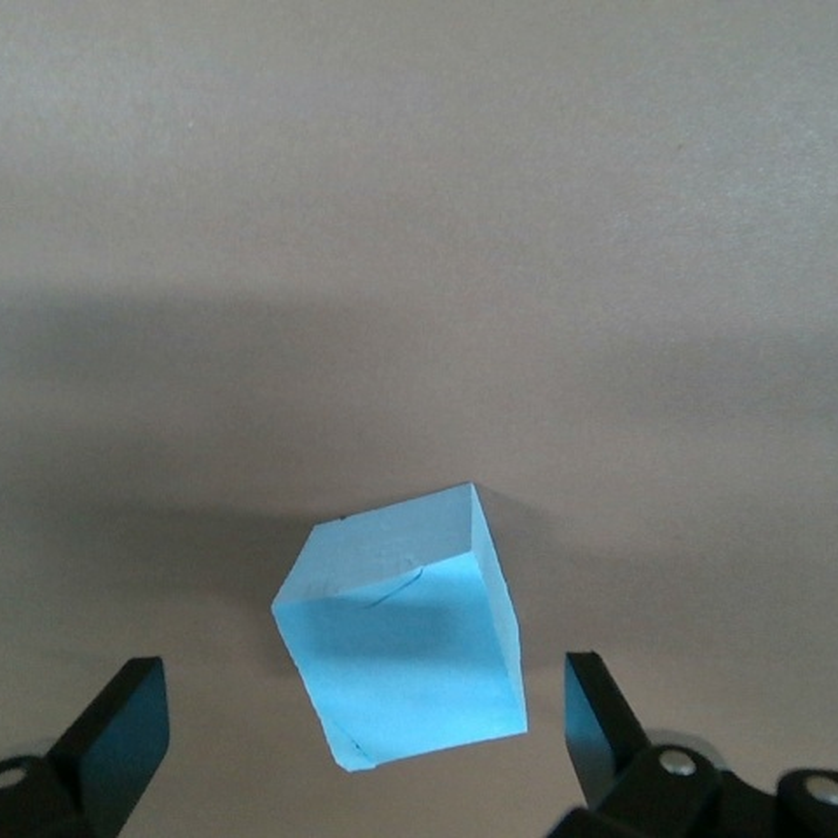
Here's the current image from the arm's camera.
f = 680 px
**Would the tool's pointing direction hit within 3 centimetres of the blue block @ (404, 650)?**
Yes.

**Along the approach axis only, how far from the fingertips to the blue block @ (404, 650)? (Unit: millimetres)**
22 millimetres.

